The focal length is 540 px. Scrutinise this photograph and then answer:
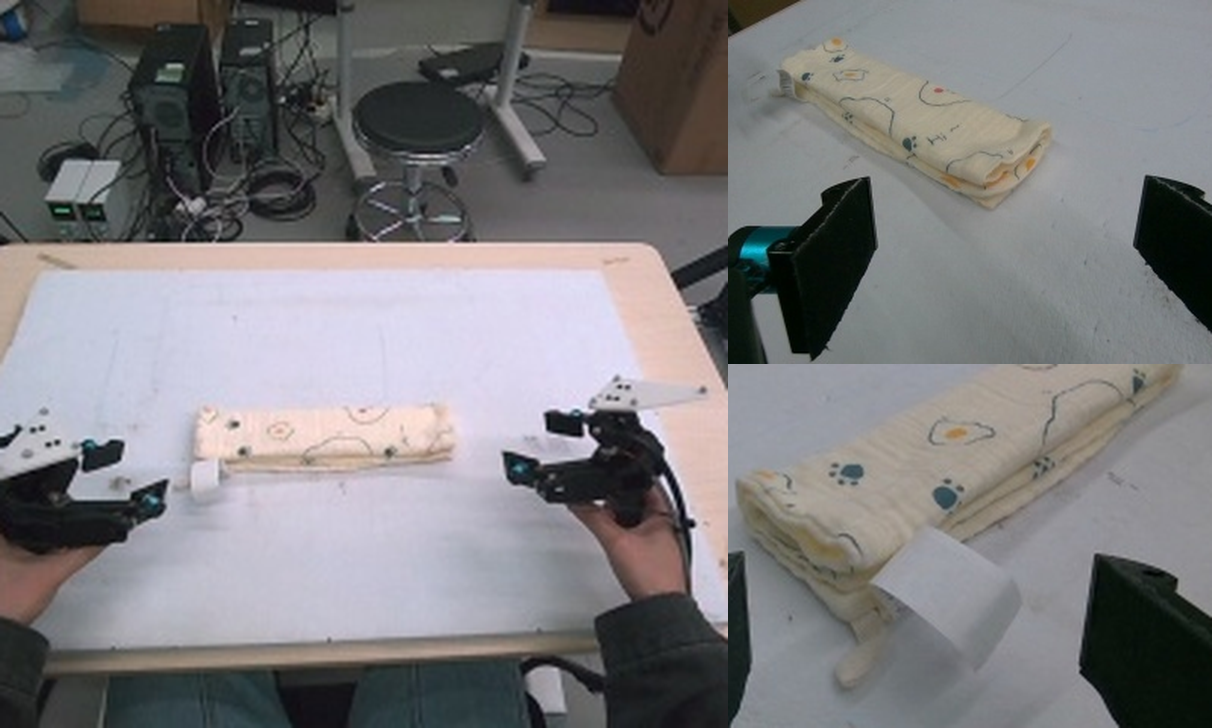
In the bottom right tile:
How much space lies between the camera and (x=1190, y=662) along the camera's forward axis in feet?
0.27

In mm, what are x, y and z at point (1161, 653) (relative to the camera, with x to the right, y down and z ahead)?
(29, 17, 88)

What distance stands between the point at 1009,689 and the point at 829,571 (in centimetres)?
7.7

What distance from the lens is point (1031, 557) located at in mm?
241

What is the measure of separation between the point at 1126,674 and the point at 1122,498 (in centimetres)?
19.6

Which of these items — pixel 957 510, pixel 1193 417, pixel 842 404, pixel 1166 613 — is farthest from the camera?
pixel 1193 417

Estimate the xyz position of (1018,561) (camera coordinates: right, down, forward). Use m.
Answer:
(0.020, 0.007, 0.237)

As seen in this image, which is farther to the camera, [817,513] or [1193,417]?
[1193,417]

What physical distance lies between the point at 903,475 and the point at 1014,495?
5.8 cm

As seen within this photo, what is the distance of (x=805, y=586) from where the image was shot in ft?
0.67

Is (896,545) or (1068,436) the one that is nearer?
(896,545)

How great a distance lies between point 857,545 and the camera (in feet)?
0.60

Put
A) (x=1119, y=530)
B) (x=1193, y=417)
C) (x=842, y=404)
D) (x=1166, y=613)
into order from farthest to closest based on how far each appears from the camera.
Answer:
(x=1193, y=417)
(x=842, y=404)
(x=1119, y=530)
(x=1166, y=613)

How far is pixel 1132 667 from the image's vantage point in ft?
0.31

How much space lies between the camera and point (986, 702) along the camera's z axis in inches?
7.43

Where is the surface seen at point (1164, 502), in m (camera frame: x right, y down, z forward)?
(0.093, -0.021, 0.285)

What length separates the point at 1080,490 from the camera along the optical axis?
0.912 feet

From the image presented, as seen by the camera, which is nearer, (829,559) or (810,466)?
(829,559)

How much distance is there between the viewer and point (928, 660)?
19.5cm

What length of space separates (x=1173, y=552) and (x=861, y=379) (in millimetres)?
191

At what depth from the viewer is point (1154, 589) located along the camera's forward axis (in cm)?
9.5

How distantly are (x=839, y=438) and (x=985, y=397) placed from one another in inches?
3.01
